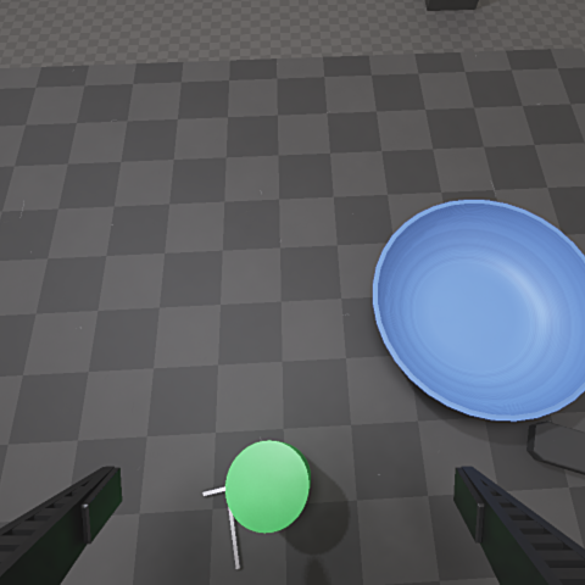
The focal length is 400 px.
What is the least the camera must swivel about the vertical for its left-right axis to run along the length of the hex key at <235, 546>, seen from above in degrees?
about 79 degrees
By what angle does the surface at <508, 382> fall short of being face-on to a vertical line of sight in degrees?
about 33 degrees
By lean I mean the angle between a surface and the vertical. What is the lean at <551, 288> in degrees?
about 50 degrees
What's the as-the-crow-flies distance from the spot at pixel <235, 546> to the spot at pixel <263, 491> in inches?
about 2.4 in
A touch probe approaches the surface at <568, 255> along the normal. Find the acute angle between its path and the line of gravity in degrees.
about 66 degrees
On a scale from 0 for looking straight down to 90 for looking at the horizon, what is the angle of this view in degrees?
about 22 degrees
